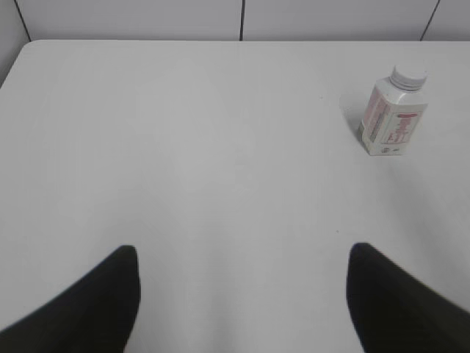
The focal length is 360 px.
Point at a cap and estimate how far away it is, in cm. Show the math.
Location: (408, 77)
Endpoints: (404, 89), (412, 64)
Apparent size = sqrt((412 - 404)**2 + (89 - 64)**2) = 26 px
Real size ~ 2.9 cm
Distance from the camera = focal length * real size / apparent size = 360 * 2.9 / 26 = 40.2 cm
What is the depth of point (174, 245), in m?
0.359
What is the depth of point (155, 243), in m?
0.362
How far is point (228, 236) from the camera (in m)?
0.366
